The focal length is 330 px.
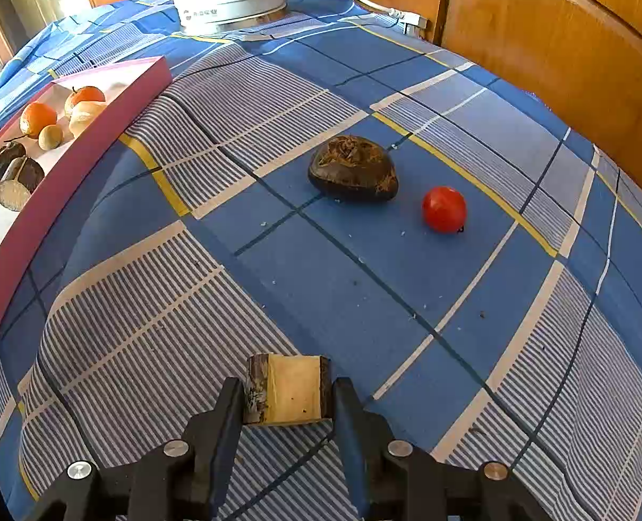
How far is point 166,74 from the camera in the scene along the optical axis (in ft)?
0.795

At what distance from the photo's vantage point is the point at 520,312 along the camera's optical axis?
15.6 centimetres

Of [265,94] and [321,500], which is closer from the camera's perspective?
[321,500]

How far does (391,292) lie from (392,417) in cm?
6.0

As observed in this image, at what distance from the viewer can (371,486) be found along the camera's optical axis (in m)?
0.064

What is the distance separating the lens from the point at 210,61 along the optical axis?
25.3cm

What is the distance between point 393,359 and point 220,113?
0.675 feet

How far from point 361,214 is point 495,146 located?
0.475ft

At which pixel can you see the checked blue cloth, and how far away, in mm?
(347, 290), 157 mm

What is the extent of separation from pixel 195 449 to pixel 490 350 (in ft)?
0.461

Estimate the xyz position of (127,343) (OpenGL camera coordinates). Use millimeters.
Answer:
(-91, -37, -131)

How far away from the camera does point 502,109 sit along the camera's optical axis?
0.260 m

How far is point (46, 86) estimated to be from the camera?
9.68 inches

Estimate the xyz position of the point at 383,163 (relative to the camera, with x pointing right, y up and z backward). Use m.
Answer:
(0.035, 0.054, -0.174)

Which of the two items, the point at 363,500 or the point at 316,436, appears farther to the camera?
the point at 316,436

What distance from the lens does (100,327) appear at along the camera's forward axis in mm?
127

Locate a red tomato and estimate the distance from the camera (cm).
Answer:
(444, 209), 16.7 cm

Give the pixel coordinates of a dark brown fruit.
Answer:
(353, 169)

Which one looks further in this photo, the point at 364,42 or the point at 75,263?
the point at 364,42

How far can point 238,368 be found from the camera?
133 mm
